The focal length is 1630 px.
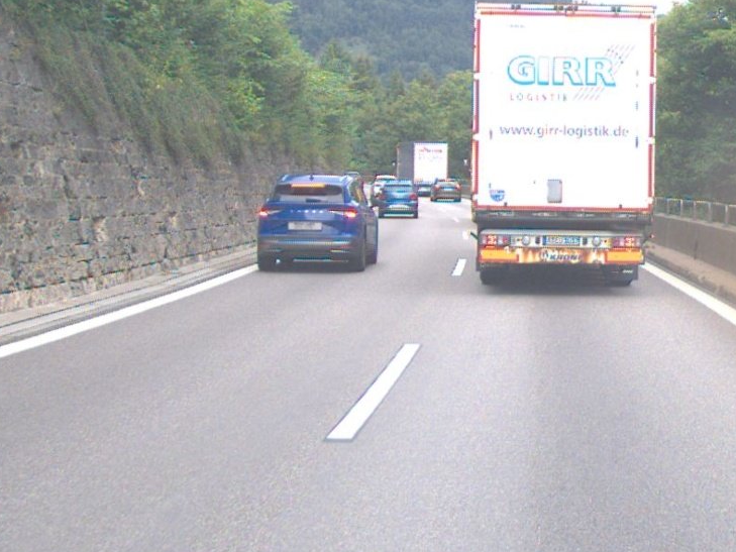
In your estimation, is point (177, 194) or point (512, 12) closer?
point (512, 12)

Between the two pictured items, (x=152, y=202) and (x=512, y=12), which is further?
(x=152, y=202)

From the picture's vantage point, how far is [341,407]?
11466 millimetres

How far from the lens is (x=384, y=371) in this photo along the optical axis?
13772 millimetres

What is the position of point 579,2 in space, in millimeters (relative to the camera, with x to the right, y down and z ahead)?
(2840, -3543, 21865)

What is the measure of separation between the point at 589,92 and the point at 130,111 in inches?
319

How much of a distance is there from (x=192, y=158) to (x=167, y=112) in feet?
6.96

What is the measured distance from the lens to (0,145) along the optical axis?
64.5 ft

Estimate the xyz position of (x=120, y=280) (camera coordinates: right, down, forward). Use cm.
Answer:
(-342, 3, 2359)

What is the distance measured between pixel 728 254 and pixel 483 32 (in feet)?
27.3

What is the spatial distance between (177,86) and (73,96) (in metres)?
7.14

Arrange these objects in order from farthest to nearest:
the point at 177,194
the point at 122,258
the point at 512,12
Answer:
the point at 177,194
the point at 122,258
the point at 512,12

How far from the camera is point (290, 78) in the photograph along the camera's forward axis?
4695cm

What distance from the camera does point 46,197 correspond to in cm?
2100

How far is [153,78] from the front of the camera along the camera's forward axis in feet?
92.5

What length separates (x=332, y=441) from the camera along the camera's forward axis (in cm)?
997

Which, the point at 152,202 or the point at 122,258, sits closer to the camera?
the point at 122,258

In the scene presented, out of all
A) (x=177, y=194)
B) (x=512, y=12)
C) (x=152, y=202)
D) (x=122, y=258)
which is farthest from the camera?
(x=177, y=194)

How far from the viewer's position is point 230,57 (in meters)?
39.4

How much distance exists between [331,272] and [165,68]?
16.2ft

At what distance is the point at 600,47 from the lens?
21.8 meters

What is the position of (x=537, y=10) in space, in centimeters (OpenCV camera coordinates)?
(227, -341, 2180)

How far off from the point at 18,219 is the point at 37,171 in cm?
123
